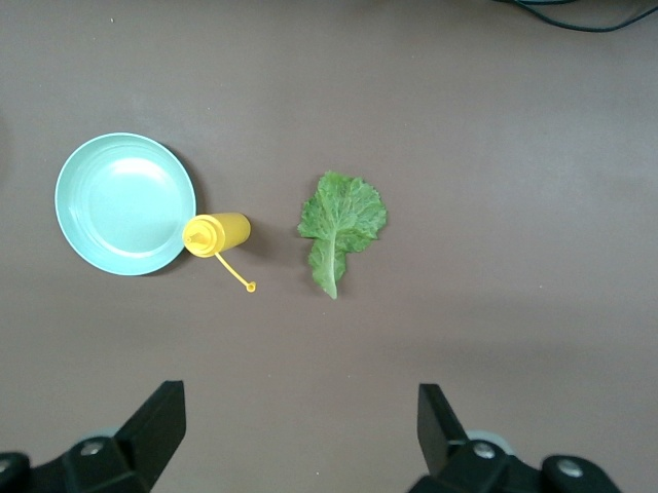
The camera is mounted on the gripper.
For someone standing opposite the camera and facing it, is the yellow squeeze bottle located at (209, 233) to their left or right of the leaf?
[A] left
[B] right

[B] right

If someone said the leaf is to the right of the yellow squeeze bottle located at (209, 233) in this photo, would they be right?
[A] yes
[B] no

[A] yes

